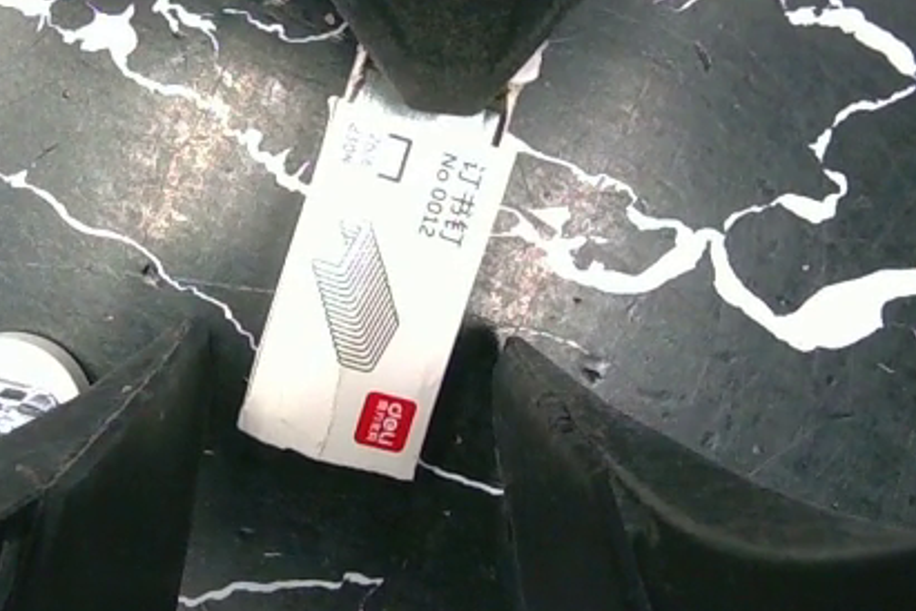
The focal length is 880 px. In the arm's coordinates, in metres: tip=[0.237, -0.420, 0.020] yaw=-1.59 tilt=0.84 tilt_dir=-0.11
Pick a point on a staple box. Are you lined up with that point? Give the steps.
Staple box: at (386, 284)
Where the gripper would land if lowered vertically: (347, 355)
Error right in the image ≈ 0.006 m
Error up in the image ≈ 0.013 m
Image right, in the arm's axes = (cos(yaw), sin(yaw)) = (cos(-1.59), sin(-1.59)) = (-0.019, -1.000)
Image up, in the arm's axes = (-sin(yaw), cos(yaw)) = (1.000, -0.019)
Move = error right × image right + error up × image up = 0.006 × (-0.019, -1.000) + 0.013 × (1.000, -0.019) = (0.013, -0.006) m
New position = tip + move = (0.237, -0.420) + (0.013, -0.006) = (0.250, -0.426) m
Distance to move = √(0.013² + (-0.006)²) = 0.014 m
Lined up (within 0.02 m)? 0.014 < 0.02, so yes
